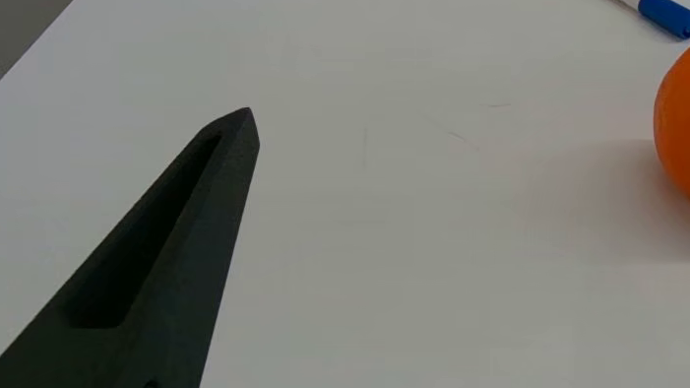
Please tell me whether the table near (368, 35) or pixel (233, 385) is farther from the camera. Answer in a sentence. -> Looking at the table near (368, 35) and pixel (233, 385), the one further back is the table near (368, 35).
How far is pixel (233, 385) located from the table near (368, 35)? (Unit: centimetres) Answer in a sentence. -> The segment joining pixel (233, 385) and the table near (368, 35) has a length of 22.9 cm.
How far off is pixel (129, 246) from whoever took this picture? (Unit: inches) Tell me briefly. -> The z-distance from the camera to pixel (129, 246) is 3.7 in.
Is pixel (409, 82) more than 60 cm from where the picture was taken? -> no
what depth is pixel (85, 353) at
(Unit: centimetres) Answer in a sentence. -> The estimated depth of pixel (85, 353) from the camera is 7.7 cm.
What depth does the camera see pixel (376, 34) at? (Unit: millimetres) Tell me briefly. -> The depth of pixel (376, 34) is 386 mm.
